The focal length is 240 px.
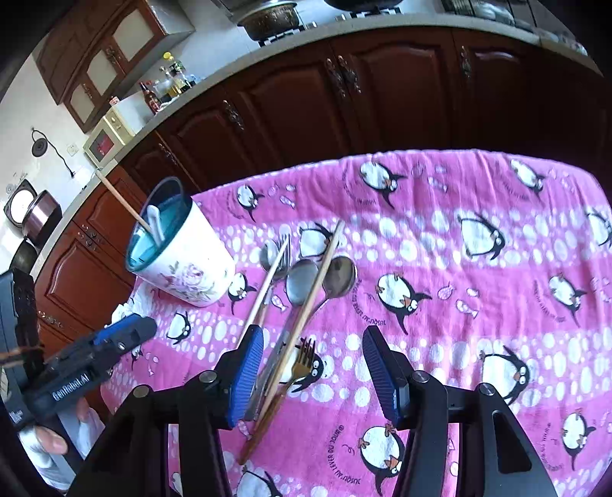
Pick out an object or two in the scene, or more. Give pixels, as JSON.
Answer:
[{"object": "pot", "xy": [271, 17]}, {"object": "pale counter", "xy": [267, 50]}, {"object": "microwave", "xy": [109, 133]}]

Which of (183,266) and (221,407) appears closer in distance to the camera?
(221,407)

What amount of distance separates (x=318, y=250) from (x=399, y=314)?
122mm

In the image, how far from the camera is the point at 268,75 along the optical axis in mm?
573

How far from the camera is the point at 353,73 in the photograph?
0.539 meters

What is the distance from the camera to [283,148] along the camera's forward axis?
2.717 feet

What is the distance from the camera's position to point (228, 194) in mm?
350

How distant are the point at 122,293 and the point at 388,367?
132.0cm

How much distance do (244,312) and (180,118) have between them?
919mm

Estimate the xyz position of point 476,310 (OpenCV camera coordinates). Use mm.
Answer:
(148, 34, 168)

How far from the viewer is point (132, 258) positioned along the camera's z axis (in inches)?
9.48

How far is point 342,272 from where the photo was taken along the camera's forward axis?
0.228 m

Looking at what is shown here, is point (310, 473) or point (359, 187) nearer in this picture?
point (310, 473)

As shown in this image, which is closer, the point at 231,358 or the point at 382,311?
the point at 231,358

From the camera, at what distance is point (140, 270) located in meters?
0.208

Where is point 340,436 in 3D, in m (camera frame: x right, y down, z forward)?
(0.025, 0.131, 0.154)

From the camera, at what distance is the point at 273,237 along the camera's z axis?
31.3cm

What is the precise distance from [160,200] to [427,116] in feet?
2.702
